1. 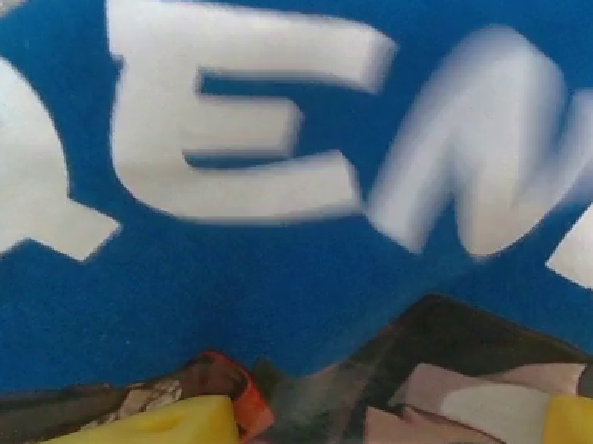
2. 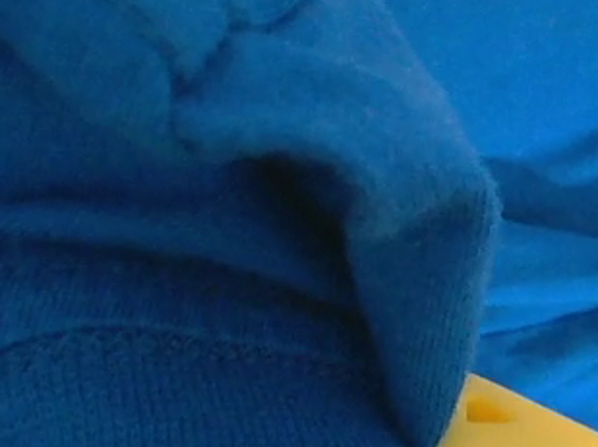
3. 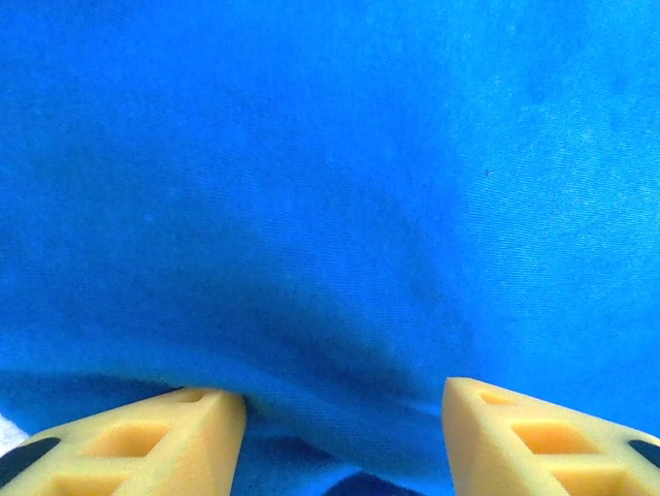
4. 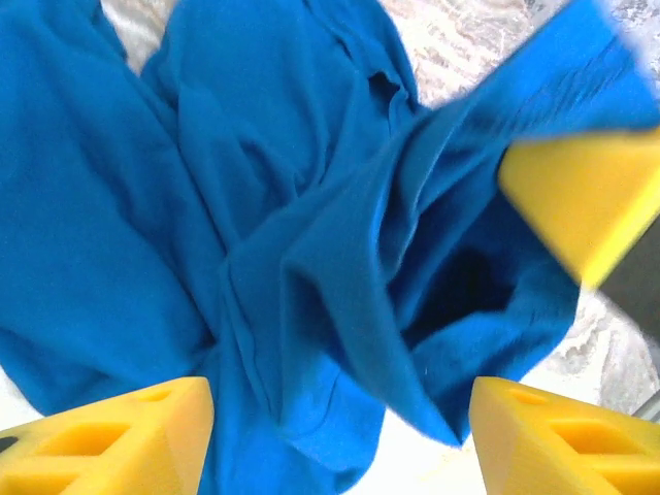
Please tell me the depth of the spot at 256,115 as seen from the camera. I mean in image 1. 0.087 m
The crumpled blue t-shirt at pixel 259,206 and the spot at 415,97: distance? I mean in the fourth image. 0.209 m
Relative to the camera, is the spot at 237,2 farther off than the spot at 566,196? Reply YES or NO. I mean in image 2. NO
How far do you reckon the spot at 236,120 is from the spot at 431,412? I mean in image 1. 0.053 m
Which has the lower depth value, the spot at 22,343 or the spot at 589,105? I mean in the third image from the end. The spot at 22,343
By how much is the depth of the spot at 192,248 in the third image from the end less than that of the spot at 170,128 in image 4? 0.172 m
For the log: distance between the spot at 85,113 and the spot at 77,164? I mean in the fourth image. 0.027 m
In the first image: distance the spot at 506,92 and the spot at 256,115 0.036 m
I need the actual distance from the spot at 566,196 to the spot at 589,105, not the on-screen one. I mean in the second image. 0.025 m
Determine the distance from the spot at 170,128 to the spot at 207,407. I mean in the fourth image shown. 0.200 m
